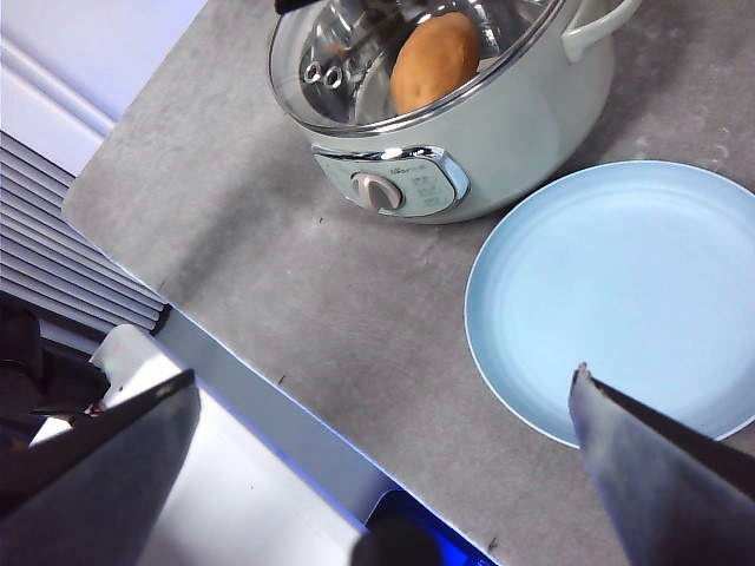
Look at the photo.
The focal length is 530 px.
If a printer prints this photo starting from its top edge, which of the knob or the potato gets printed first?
the potato

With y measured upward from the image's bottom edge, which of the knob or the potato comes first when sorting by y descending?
the potato

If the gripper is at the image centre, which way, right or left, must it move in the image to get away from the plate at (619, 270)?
left

